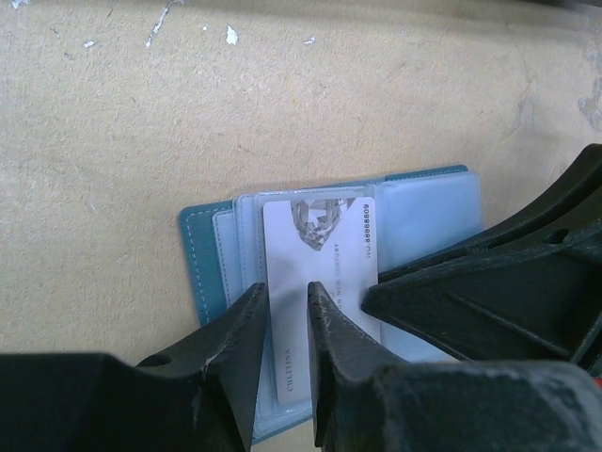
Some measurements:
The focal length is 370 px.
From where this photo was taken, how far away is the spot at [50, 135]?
0.125 m.
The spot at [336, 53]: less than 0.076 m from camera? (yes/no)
No.
